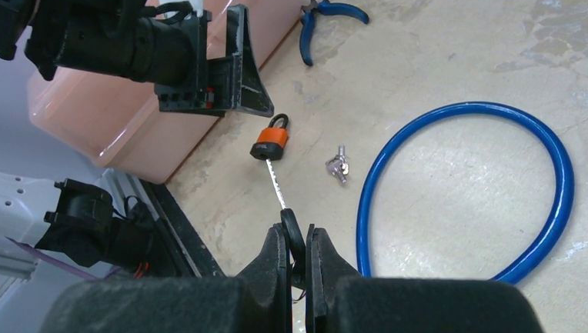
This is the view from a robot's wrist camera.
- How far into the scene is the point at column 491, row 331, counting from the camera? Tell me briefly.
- About 1.2 inches from the camera.
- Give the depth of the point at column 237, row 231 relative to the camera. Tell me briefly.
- Somewhere near 17.2 inches.
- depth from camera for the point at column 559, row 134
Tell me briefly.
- 10.9 inches or so.
